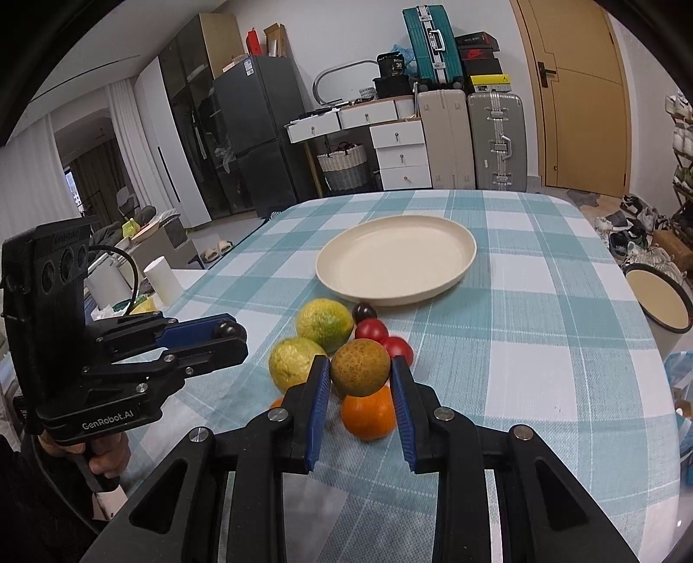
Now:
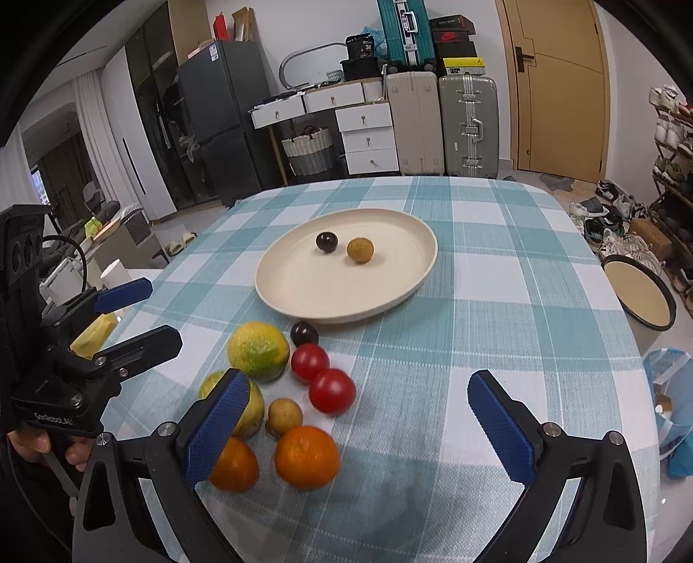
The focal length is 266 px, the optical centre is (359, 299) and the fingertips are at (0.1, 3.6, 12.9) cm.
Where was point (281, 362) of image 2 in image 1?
[347, 333]
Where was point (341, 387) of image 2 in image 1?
[401, 351]
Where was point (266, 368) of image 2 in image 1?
[333, 337]
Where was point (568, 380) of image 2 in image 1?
[591, 354]
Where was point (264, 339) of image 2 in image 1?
[333, 311]
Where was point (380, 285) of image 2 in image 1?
[429, 276]
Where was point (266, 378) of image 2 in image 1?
[333, 347]
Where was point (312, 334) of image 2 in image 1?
[372, 313]
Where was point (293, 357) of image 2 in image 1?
[356, 330]
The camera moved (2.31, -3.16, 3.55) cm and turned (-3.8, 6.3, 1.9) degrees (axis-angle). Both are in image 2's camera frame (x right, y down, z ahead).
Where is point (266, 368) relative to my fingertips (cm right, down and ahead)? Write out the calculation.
Match in image 1: (333, 337)
Lens distortion: too large to triangulate
Depth by eye: about 17.8 cm
Right of the camera: about -6.7 cm
Down from the camera: about 5.0 cm
Offset = (right, down, depth) - fingertips = (-6.7, 5.0, 17.8) - (0.1, 3.6, 12.9) = (-6.8, 1.4, 4.9) cm
Between the fingers? no
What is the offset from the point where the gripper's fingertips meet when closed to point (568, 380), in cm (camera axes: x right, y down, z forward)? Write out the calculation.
Match in image 1: (591, 354)
Lens distortion: too large to triangulate
Depth by eye: about 14.7 cm
Right of the camera: about 15.8 cm
Down from the camera: about 6.1 cm
Offset = (right, down, depth) - fingertips = (15.8, 6.1, 14.7) - (0.1, 3.6, 12.9) = (15.7, 2.5, 1.8) cm
Between the fingers? no
